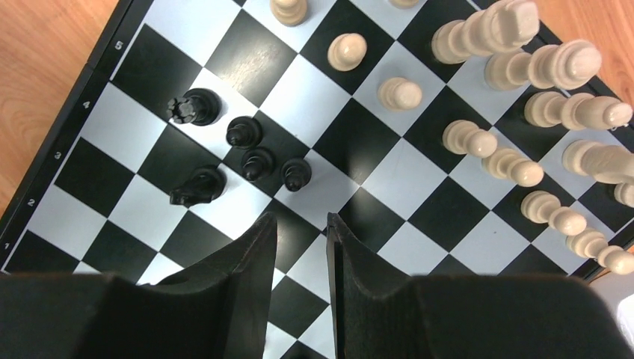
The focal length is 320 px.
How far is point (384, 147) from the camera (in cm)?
15.9
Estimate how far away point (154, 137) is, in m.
0.158
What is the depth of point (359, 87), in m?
0.151
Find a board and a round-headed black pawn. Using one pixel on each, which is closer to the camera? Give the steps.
Board: at (91, 220), depth: about 17.0 cm
Round-headed black pawn: at (243, 129), depth: about 14.4 cm
Depths: 14.4 < 17.0
Answer: round-headed black pawn
